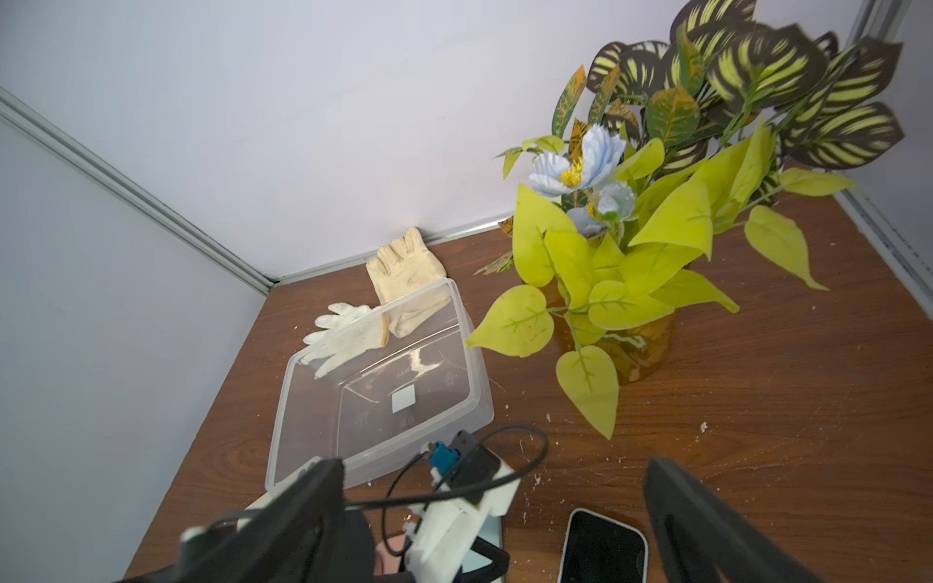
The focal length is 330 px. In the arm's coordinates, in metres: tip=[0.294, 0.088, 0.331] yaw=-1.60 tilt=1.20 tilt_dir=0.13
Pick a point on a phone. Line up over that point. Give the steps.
Phone: pixel (602, 551)
Where the gripper would land: (597, 558)
Offset right in the image ≈ 0.005 m
Offset up in the image ≈ 0.005 m
Image right, in the arm's axes = (cos(yaw), sin(yaw)) = (cos(-1.60), sin(-1.60)) = (-0.029, -1.000)
Image up, in the arm's axes = (-sin(yaw), cos(yaw)) = (1.000, -0.029)
Move = offset right · image right + offset up · image up = 0.005 · (-0.029, -1.000) + 0.005 · (1.000, -0.029) = (0.005, -0.005) m
Target = tip + move = (0.294, 0.088) + (0.005, -0.005) = (0.299, 0.083) m
Distance to move = √(0.005² + (-0.005)²) = 0.007 m
Lined up before the move (within 0.02 m)? 0.007 < 0.02, so yes
